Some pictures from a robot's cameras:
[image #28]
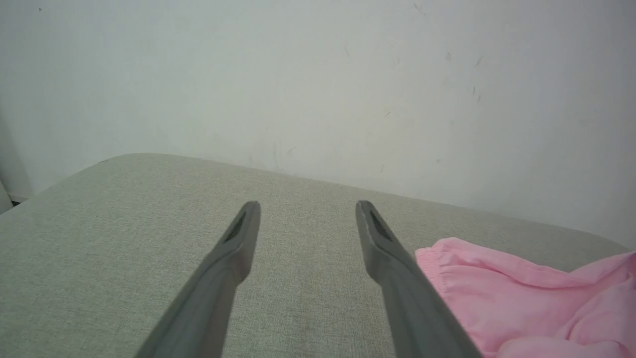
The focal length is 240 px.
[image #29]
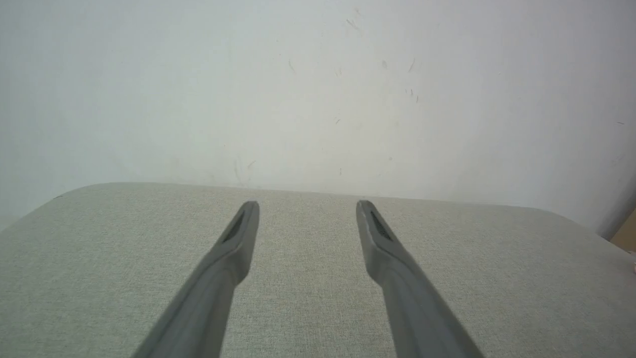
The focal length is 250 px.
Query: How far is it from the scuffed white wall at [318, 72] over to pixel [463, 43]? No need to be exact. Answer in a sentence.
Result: The direct distance between the scuffed white wall at [318, 72] and pixel [463, 43] works out to 33 cm.
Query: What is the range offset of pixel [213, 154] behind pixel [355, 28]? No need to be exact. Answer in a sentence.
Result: Pixel [213, 154] sits deeper in the scene than pixel [355, 28], by 9 cm.
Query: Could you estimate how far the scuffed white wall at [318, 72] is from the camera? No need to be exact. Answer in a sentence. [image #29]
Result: The depth at the scuffed white wall at [318, 72] is 53 cm.
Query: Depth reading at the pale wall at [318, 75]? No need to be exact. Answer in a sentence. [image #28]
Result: Seen from the camera, the pale wall at [318, 75] lies at a depth of 51 cm.
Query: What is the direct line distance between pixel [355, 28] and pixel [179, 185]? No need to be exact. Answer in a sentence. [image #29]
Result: From pixel [355, 28] to pixel [179, 185] it is 47 cm.
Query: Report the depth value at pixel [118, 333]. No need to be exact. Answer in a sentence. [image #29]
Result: In camera coordinates, pixel [118, 333] has a depth of 20 cm.
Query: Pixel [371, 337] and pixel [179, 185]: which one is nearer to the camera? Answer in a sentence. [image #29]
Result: Of pixel [371, 337] and pixel [179, 185], the shallower in depth is pixel [371, 337].
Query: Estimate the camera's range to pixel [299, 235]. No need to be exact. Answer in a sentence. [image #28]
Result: In camera coordinates, pixel [299, 235] has a depth of 29 cm.
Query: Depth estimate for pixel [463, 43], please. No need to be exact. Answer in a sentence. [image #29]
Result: The distance from the camera to pixel [463, 43] is 53 cm.
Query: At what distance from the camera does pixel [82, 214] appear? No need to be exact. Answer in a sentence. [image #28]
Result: Pixel [82, 214] is at a depth of 27 cm.
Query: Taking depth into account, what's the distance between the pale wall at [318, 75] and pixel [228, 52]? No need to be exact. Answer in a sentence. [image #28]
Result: In the real scene, the pale wall at [318, 75] and pixel [228, 52] are separated by 19 cm, point to point.
